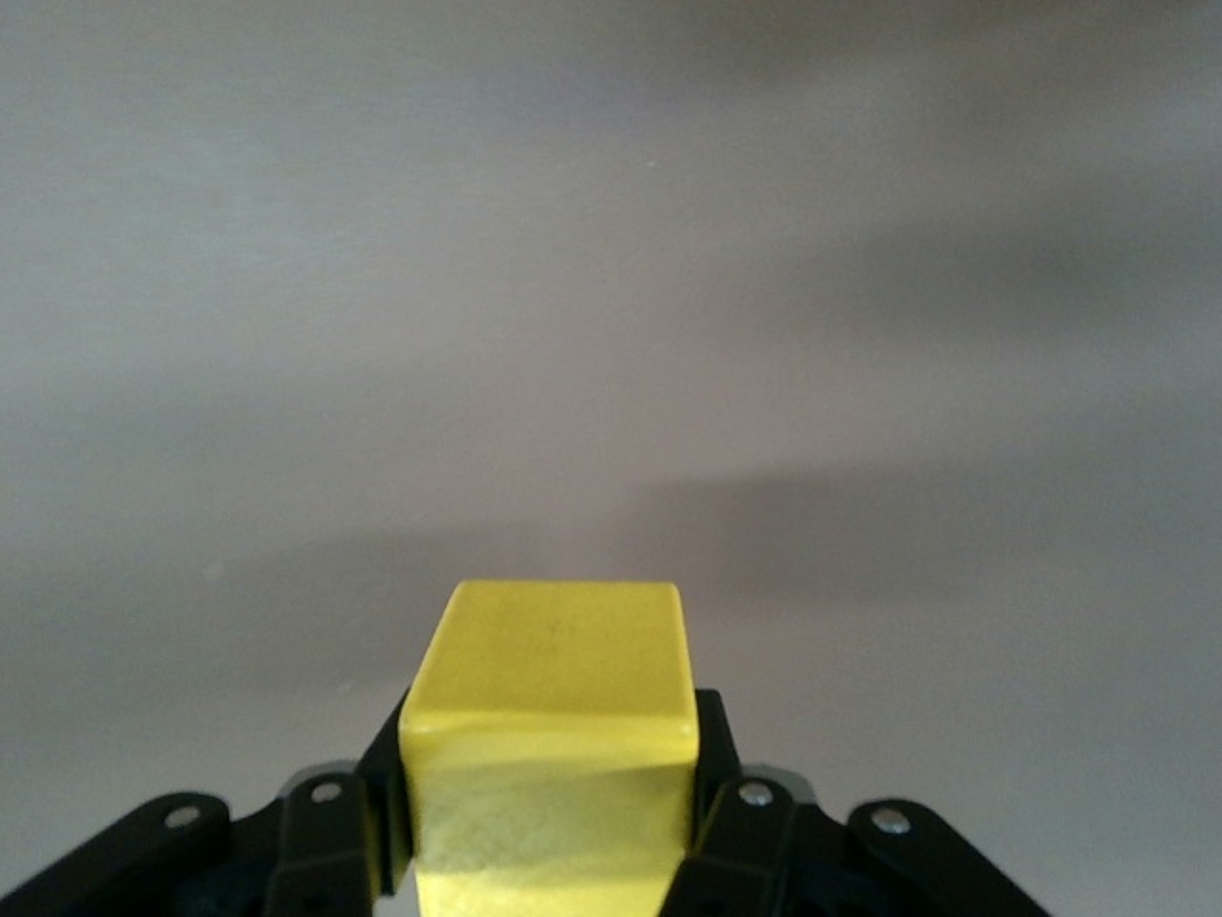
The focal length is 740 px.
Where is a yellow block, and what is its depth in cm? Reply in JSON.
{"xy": [548, 736], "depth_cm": 12.1}
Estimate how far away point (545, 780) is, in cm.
12.3
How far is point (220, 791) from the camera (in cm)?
31.3
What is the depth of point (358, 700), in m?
0.298
